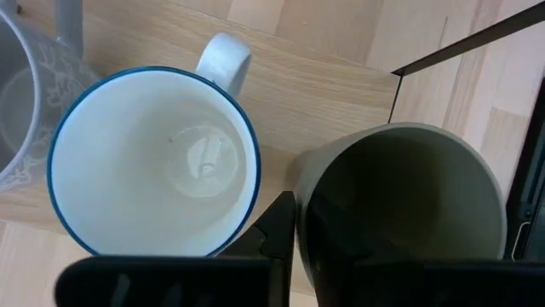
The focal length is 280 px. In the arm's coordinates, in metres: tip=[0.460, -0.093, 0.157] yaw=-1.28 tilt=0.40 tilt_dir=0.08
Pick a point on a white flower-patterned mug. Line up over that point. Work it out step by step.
White flower-patterned mug: at (153, 162)
Going straight down, the gripper lands at: (275, 185)
Offset right in the image ~ -0.082 m
Offset up in the image ~ 0.017 m
Image right, in the arm's axes = (cos(yaw), sin(yaw)) = (cos(-1.28), sin(-1.28)) = (0.287, -0.958)
Image up, in the arm's axes = (-sin(yaw), cos(yaw)) = (0.958, 0.287)
Move = offset right * image right + offset up * image up = -0.082 * (0.287, -0.958) + 0.017 * (0.958, 0.287) = (-0.007, 0.083) m
Target = tip + move = (0.460, -0.093) + (-0.007, 0.083) = (0.453, -0.010) m
Distance to move = sqrt((-0.007)**2 + 0.083**2) = 0.083 m
Lined up before moving (within 0.02 m)? 0.083 >= 0.02, so no
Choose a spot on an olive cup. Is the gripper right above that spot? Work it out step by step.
Olive cup: at (400, 205)
Going straight down, the gripper lands at: (275, 185)
Offset right in the image ~ 0.062 m
Offset up in the image ~ -0.006 m
Image right, in the arm's axes = (cos(yaw), sin(yaw)) = (cos(-1.28), sin(-1.28)) = (0.287, -0.958)
Image up, in the arm's axes = (-sin(yaw), cos(yaw)) = (0.958, 0.287)
Move = offset right * image right + offset up * image up = 0.062 * (0.287, -0.958) + (-0.006) * (0.958, 0.287) = (0.012, -0.061) m
Target = tip + move = (0.460, -0.093) + (0.012, -0.061) = (0.472, -0.154) m
Distance to move = sqrt(0.012**2 + (-0.061)**2) = 0.062 m
Lined up (within 0.02 m)? 0.062 >= 0.02, so no
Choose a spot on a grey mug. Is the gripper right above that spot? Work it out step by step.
Grey mug: at (20, 111)
Going straight down, the gripper lands at: (275, 185)
Offset right in the image ~ -0.191 m
Offset up in the image ~ 0.056 m
Image right, in the arm's axes = (cos(yaw), sin(yaw)) = (cos(-1.28), sin(-1.28)) = (0.287, -0.958)
Image up, in the arm's axes = (-sin(yaw), cos(yaw)) = (0.958, 0.287)
Move = offset right * image right + offset up * image up = -0.191 * (0.287, -0.958) + 0.056 * (0.958, 0.287) = (-0.001, 0.199) m
Target = tip + move = (0.460, -0.093) + (-0.001, 0.199) = (0.459, 0.106) m
Distance to move = sqrt((-0.001)**2 + 0.199**2) = 0.199 m
Lined up (within 0.02 m)? 0.199 >= 0.02, so no
